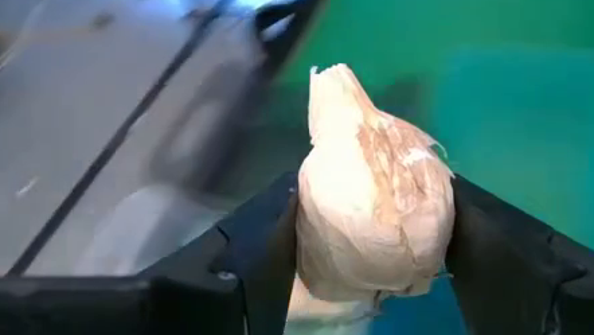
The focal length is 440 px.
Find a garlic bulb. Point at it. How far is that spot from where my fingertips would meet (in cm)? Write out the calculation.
Where the fingertips would meet: at (374, 192), depth ≈ 11.0 cm
Garlic bulb: at (374, 178), depth ≈ 9.2 cm
Forward = object depth - fingertip depth = 9.2 - 11.0 = -1.8 cm
Right of the fingertips ≈ -0.2 cm
Down from the fingertips ≈ -0.6 cm
Distance = √(forward² + right² + down²) = √((-1.8)² + (-0.2)² + (-0.6)²) = 1.9 cm
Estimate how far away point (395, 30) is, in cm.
48.9
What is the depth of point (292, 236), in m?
0.087
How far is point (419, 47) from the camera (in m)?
0.461
